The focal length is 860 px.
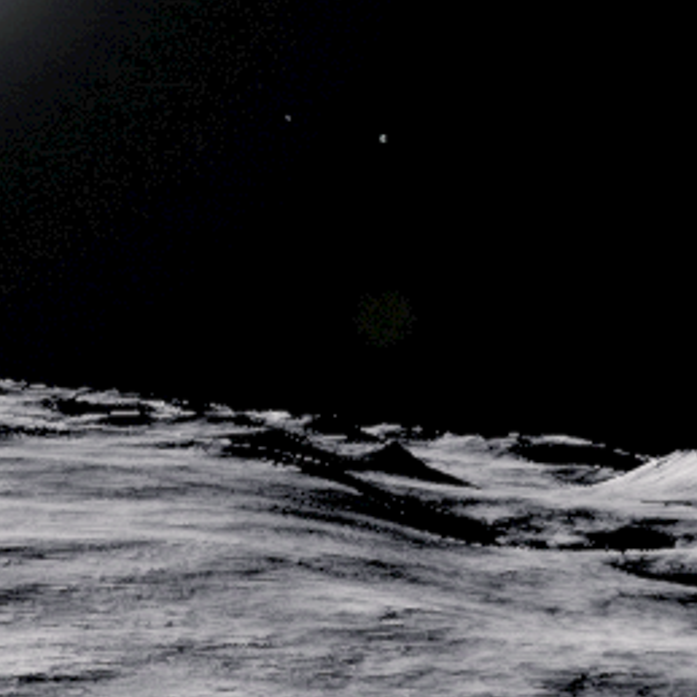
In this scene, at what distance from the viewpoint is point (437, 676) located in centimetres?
5226

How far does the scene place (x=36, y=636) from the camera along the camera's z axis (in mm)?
60141

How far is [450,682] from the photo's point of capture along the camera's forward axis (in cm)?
5129

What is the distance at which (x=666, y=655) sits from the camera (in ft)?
208

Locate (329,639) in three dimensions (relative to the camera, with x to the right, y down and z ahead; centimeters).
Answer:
(-103, 2111, 6018)

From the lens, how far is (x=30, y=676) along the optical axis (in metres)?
51.8

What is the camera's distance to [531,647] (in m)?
61.4

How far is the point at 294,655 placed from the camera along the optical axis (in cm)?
5610

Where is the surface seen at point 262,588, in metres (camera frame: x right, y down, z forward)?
(-6.85, 21.68, 76.01)

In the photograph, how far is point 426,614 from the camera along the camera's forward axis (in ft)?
235

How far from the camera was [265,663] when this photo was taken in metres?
54.2
